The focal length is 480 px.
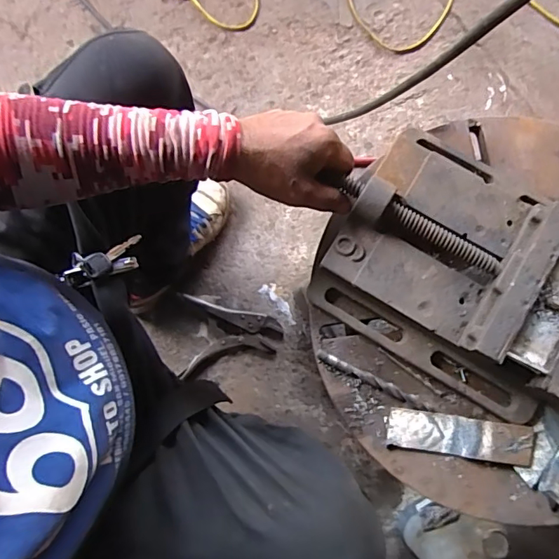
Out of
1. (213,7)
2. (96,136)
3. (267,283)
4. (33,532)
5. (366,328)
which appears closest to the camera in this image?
(33,532)

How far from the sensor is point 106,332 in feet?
1.38

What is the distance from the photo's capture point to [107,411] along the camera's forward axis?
0.36 metres

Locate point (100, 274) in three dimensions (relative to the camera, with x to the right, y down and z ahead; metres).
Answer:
(-0.184, -0.005, 0.488)

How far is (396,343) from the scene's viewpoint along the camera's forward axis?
1.496 ft

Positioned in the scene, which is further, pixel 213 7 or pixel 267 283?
pixel 213 7

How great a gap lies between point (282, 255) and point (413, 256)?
1.568ft

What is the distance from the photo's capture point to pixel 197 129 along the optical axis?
37.6 cm

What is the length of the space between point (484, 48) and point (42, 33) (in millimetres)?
906

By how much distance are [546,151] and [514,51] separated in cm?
58.5

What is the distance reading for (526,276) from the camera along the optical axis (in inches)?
15.78

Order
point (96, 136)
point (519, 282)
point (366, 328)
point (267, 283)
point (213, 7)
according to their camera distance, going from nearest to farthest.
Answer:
point (96, 136) → point (519, 282) → point (366, 328) → point (267, 283) → point (213, 7)

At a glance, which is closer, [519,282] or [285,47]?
[519,282]

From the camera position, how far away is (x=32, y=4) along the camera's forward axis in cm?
101.3

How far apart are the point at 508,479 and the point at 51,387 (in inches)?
15.82

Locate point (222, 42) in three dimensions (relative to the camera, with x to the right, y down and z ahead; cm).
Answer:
(-11.8, -48.5, 97.7)

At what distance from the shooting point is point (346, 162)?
1.396 ft

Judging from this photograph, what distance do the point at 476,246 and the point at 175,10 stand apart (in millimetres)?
869

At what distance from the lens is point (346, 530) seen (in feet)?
1.24

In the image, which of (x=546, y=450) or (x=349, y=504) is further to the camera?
(x=546, y=450)

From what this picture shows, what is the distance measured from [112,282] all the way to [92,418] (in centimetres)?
17.6

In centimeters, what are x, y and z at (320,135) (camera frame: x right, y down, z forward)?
(3.5, -12.1, 40.2)

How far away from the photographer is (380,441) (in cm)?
44.5
